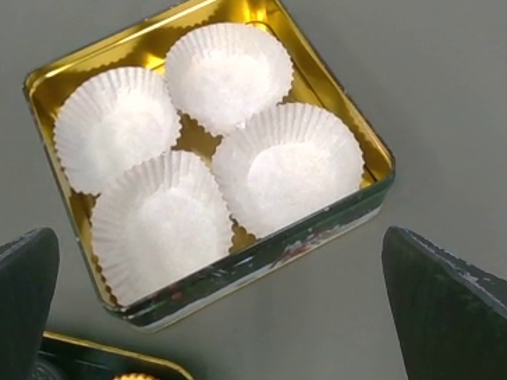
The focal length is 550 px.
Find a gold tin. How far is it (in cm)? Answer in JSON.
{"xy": [247, 0], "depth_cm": 37.3}
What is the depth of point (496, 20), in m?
0.380
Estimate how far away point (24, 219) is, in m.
0.360
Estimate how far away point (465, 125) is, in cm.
34.8
